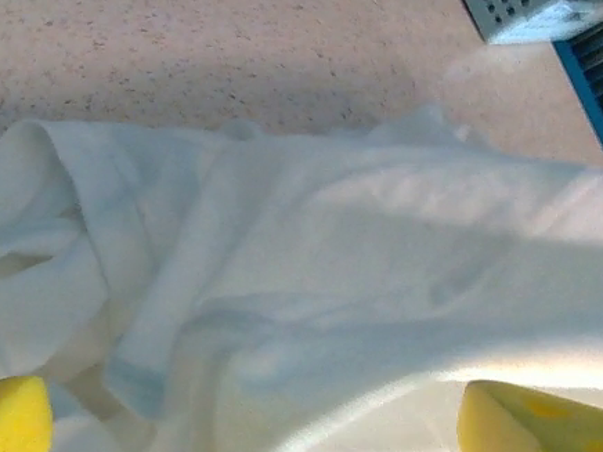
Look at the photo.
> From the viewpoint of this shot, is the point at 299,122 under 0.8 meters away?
Yes
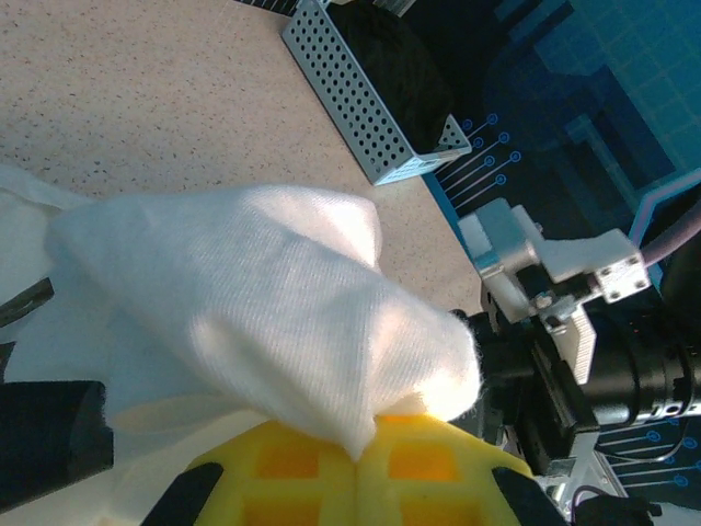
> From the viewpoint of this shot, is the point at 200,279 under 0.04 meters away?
No
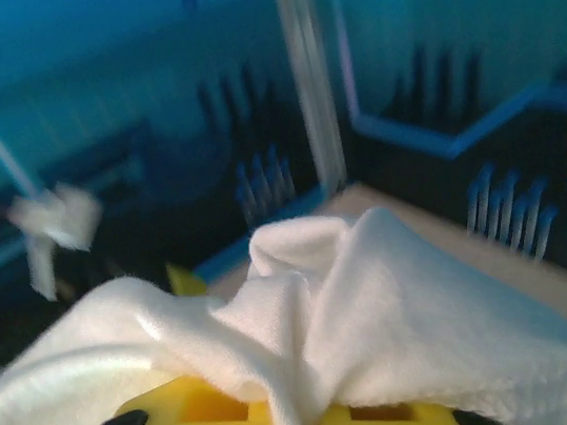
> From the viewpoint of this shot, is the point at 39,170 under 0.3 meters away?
No
